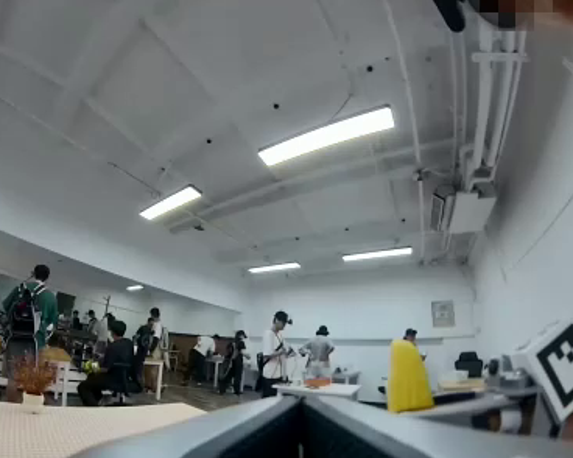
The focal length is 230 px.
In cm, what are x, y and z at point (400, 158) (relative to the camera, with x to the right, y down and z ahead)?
(144.7, -95.2, 287.3)

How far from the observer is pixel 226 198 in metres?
3.944

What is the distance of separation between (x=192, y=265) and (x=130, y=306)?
2.553 meters

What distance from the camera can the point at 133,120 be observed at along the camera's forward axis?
8.890ft

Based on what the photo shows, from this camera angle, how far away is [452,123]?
236.0 centimetres

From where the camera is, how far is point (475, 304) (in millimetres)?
3711

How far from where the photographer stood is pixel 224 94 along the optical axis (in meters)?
2.461

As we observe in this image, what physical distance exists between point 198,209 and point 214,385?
411.8 centimetres

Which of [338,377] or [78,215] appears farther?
[338,377]

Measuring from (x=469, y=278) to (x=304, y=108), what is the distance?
449.2 centimetres

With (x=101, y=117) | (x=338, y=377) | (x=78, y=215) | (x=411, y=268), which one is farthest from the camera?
(x=411, y=268)

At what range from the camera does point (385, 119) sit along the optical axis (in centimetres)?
169.5

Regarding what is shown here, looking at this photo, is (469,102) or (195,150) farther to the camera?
(195,150)

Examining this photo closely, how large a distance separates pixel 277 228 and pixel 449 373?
12.251 feet

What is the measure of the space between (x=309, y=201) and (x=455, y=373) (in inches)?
131.11

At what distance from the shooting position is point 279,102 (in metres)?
2.523

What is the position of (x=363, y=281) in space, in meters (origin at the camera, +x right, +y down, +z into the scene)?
(1.705, 1.115, 4.926)

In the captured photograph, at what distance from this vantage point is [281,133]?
2858mm

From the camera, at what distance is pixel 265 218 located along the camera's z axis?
14.095 ft

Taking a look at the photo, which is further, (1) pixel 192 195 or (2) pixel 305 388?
(1) pixel 192 195

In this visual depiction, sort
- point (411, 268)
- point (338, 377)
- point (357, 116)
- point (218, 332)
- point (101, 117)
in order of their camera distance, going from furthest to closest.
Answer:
point (218, 332), point (411, 268), point (338, 377), point (101, 117), point (357, 116)

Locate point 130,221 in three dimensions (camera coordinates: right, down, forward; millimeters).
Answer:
(-2853, -224, 3931)

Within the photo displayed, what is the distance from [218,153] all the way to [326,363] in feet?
12.344
